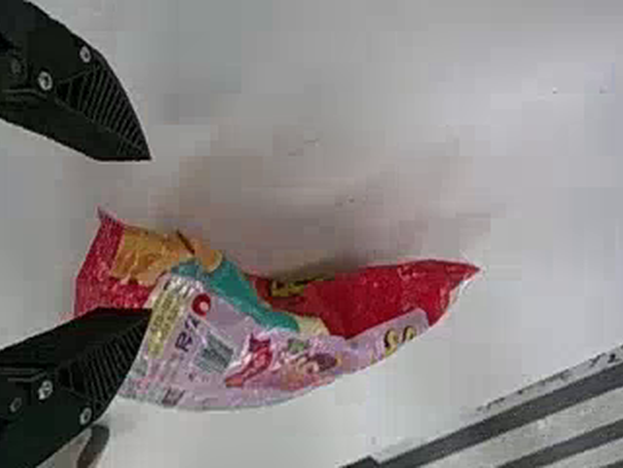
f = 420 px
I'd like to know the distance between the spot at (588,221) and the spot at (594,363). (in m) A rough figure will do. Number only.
2.40
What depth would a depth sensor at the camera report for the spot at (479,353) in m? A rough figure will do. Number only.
0.44
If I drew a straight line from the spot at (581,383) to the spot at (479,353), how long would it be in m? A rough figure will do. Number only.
2.45
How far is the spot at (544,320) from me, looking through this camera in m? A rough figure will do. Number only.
0.43
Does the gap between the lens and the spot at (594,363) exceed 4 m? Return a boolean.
False
